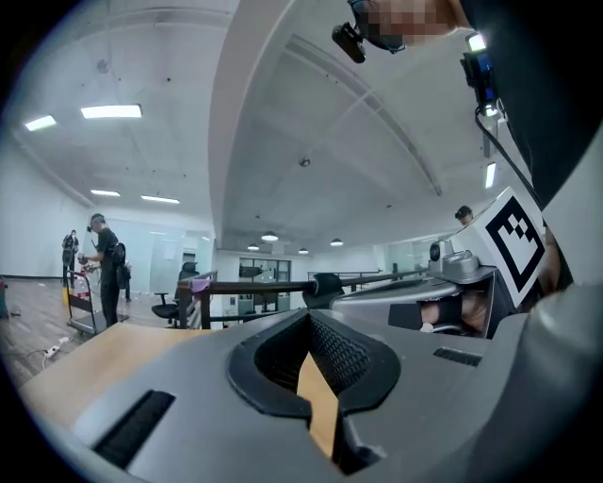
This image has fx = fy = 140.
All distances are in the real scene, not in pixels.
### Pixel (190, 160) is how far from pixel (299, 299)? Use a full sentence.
Between pixel (299, 299) and pixel (190, 160), the distance is 6.28 m.

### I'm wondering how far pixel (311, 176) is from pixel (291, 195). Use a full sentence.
distance from pixel (291, 195) to pixel (311, 176) is roughly 0.92 m

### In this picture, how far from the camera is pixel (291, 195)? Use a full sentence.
Pixel (291, 195) sits 3.98 m from the camera.

